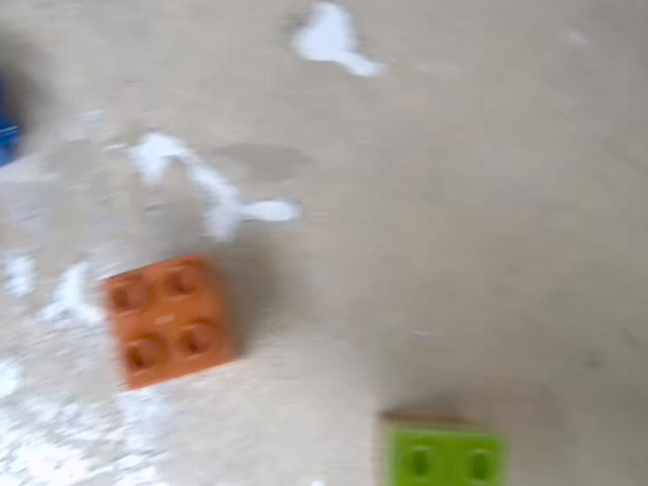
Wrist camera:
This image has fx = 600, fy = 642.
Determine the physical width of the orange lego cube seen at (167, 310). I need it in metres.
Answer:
0.033 m
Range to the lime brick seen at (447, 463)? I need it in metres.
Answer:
0.167 m
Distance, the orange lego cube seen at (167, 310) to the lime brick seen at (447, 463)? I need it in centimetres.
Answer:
8.8 cm
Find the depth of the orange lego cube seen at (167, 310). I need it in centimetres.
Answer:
17.3 cm
